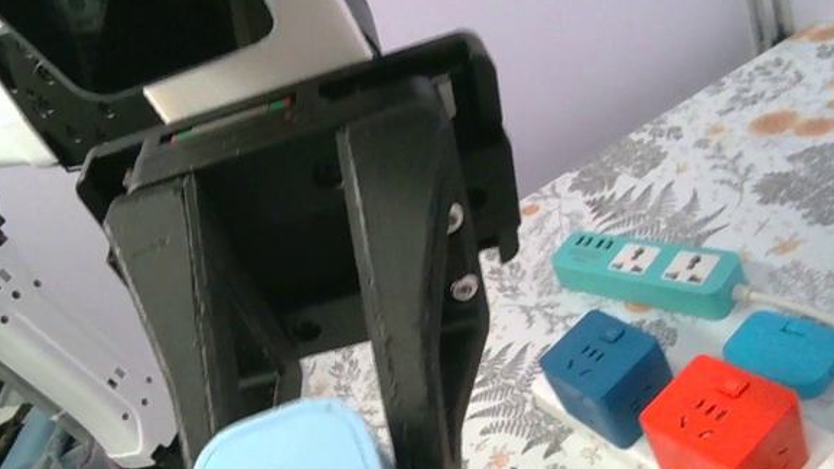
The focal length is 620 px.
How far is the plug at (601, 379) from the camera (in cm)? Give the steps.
Physical span ≈ 7.6 cm
Edge pixels: (575, 419), (636, 328)
Apparent span = √((636 - 575)² + (419 - 328)²) = 110 px
Depth = focal length · physical span / apparent span = 620 · 7.6 / 110 = 42.8 cm
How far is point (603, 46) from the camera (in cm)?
72.9
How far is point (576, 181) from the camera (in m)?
0.718
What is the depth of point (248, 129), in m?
0.134
